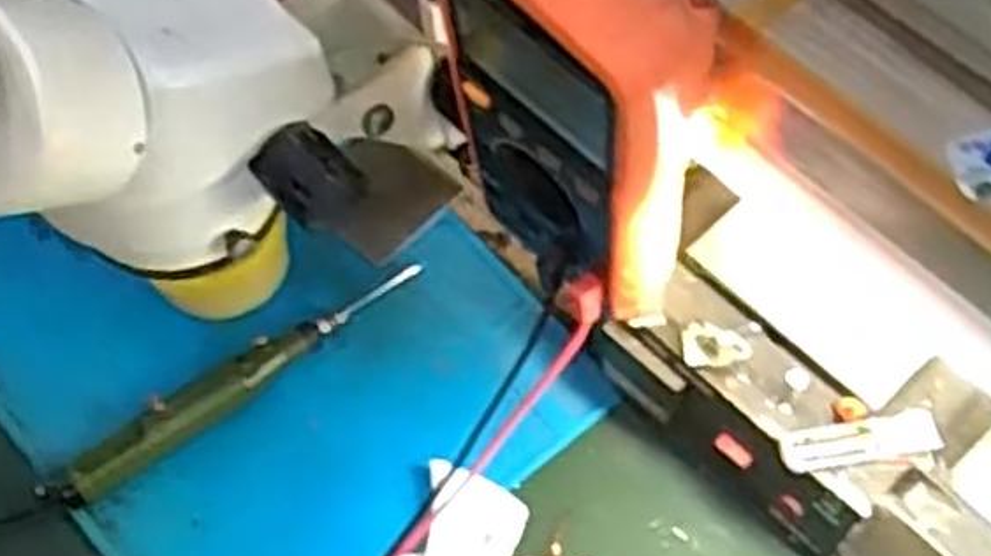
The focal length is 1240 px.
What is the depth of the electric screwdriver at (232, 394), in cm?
62.9
